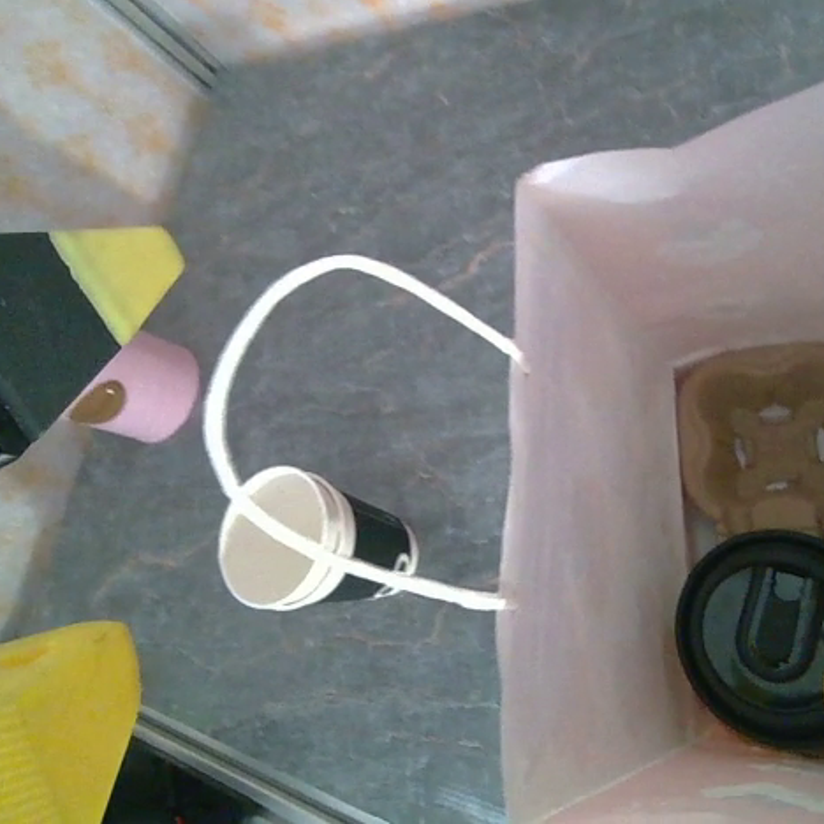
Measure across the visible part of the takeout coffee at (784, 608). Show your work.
True size ≈ 8.8 cm
Edges: (733, 728), (815, 537)
Apparent size = sqrt((815 - 733)^2 + (728 - 537)^2) = 208 px
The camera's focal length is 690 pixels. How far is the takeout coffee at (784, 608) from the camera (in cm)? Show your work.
Depth = focal length * true size / apparent size = 690 * 8.8 / 208 = 29.2 cm
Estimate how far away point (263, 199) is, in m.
0.740
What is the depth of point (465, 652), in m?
0.481
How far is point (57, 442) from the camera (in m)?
0.750
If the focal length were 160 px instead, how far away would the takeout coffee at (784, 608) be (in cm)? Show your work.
Depth = focal length * true size / apparent size = 160 * 8.8 / 208 = 6.8 cm
